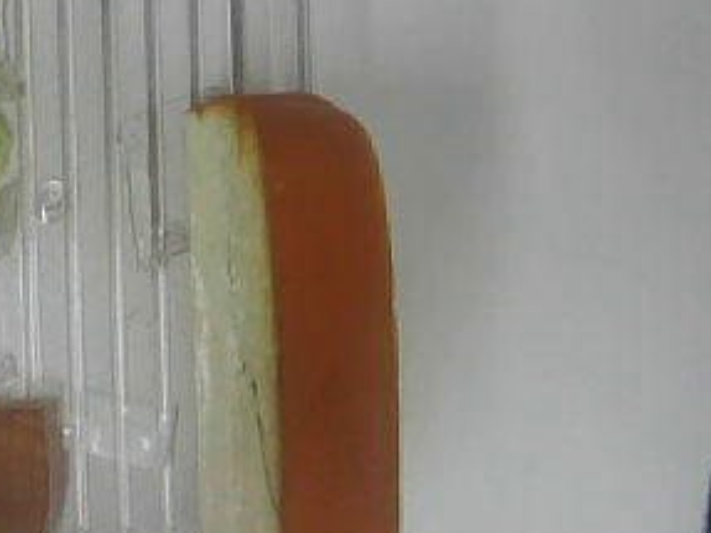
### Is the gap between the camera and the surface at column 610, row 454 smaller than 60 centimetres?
yes

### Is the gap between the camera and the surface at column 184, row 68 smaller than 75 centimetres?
yes

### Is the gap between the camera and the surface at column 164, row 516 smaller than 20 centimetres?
no

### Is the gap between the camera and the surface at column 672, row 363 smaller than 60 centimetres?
yes

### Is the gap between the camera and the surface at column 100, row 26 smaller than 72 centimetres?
yes

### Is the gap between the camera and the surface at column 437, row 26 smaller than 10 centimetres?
no

